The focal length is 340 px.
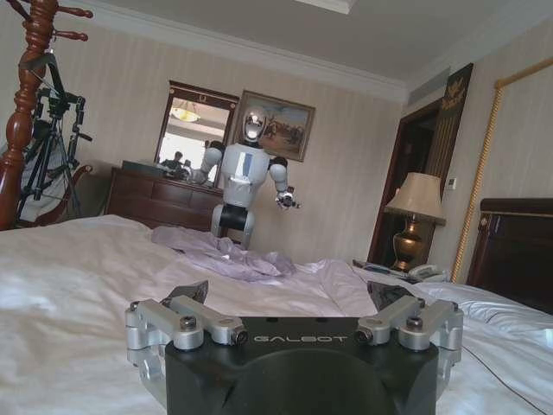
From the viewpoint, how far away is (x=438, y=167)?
2698 millimetres

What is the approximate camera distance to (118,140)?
3566 mm

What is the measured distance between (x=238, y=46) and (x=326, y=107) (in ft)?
3.756

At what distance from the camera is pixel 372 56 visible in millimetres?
3317

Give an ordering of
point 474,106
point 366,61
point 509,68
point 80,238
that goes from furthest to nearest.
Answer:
point 366,61
point 474,106
point 509,68
point 80,238

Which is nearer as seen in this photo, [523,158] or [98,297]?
[98,297]

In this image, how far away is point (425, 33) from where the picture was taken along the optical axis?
9.030 ft

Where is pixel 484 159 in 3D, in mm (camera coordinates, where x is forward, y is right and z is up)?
(2191, 1377, 329)

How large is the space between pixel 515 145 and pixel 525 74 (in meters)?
0.441

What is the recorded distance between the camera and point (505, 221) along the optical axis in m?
1.827

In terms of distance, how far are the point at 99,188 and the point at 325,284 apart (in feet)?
8.693

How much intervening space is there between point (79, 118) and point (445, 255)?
253.7cm

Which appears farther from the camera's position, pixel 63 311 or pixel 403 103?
pixel 403 103

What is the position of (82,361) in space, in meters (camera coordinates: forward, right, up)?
(0.463, -0.263, -0.210)

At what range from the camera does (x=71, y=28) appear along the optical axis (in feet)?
11.504

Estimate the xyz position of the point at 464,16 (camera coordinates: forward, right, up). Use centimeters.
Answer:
(244.1, 139.1, 140.5)

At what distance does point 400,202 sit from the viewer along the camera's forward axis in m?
2.429

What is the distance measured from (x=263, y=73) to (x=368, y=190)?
1.708 metres

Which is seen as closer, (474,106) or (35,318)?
(35,318)

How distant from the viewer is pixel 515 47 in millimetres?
2146

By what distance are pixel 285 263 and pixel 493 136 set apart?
66.04 inches

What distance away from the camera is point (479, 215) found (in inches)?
83.39

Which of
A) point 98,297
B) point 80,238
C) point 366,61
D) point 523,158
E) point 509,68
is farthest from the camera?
point 366,61
